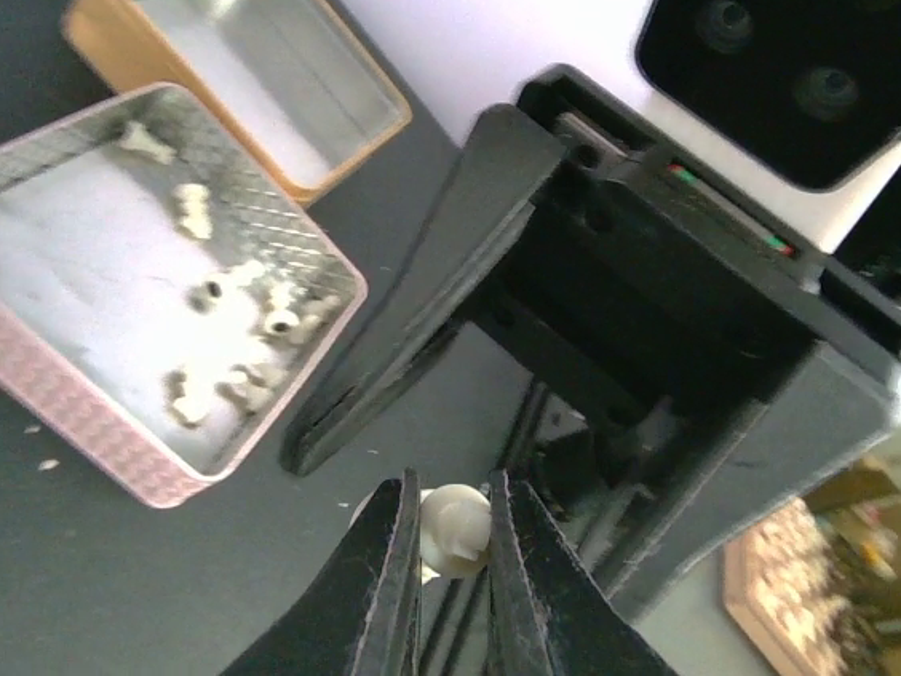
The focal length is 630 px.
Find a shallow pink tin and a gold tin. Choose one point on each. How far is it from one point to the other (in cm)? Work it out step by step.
Shallow pink tin: pixel (35, 373), depth ≈ 26.4 cm
Gold tin: pixel (91, 29), depth ≈ 37.1 cm
Offset across the image ≈ 19.6 cm
Depth offset = 37.1 − 26.4 = 10.7 cm
Total distance = √(offset across the image² + depth offset²) = √(19.6² + 10.7²) = 22.3 cm
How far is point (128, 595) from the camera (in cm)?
27.5
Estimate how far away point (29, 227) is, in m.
0.31
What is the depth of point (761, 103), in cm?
10.7
